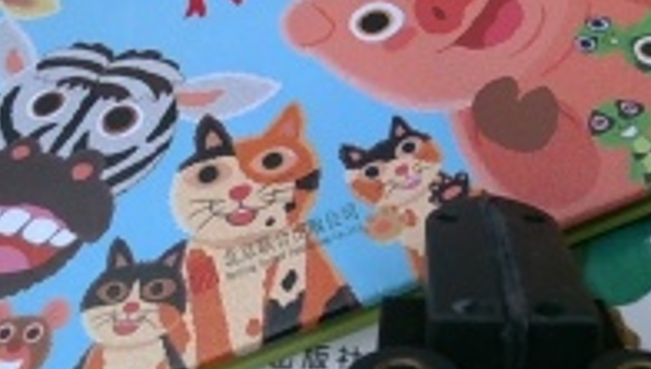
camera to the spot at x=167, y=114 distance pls 4.6 inches
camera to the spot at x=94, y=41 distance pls 5.2 inches
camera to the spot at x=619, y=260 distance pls 4.0 inches
